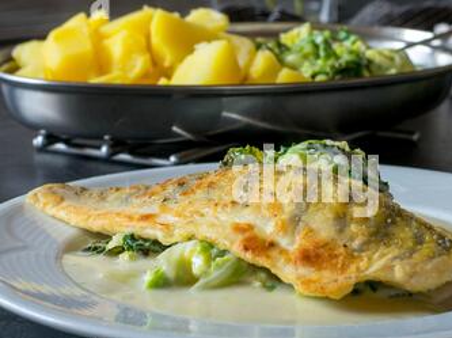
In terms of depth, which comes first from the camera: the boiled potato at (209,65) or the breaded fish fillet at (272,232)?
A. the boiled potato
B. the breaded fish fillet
B. the breaded fish fillet
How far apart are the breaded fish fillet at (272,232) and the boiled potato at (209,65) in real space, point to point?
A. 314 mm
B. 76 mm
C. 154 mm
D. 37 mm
A. 314 mm
